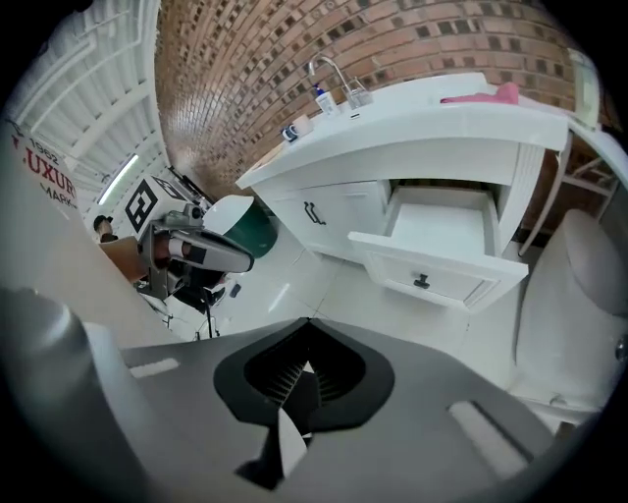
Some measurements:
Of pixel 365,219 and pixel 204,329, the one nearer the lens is pixel 365,219.
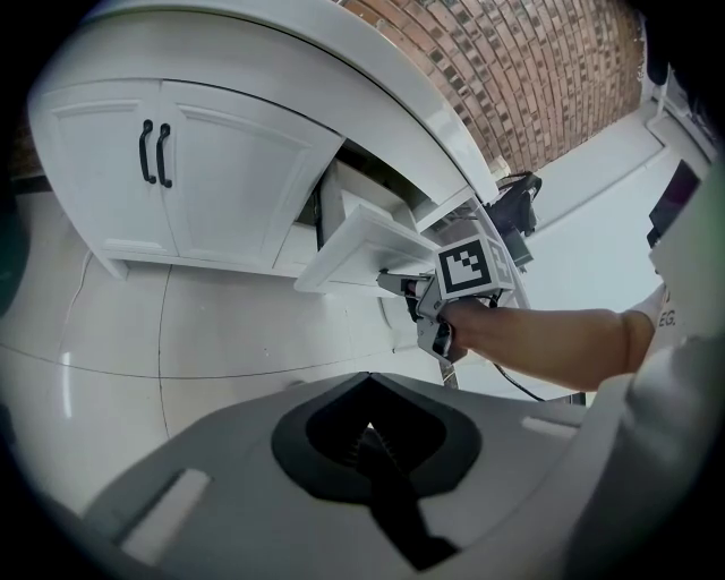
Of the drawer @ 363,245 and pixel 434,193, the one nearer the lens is the drawer @ 363,245.
